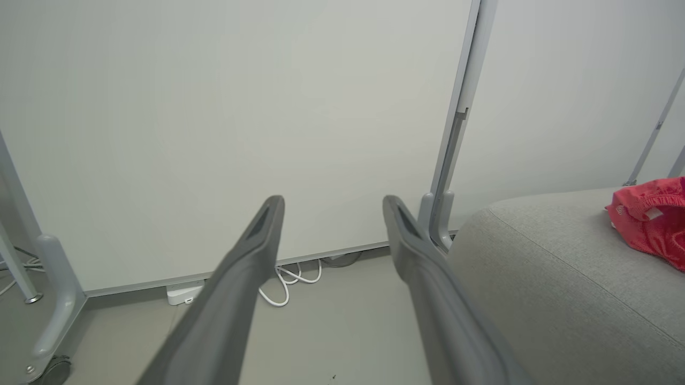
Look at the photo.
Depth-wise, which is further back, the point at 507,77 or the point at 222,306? The point at 507,77.
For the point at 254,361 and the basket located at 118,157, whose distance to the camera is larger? Not in frame.
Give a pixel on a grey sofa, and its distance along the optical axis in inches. 546,267, 16 inches
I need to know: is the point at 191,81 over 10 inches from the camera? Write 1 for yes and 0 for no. 1
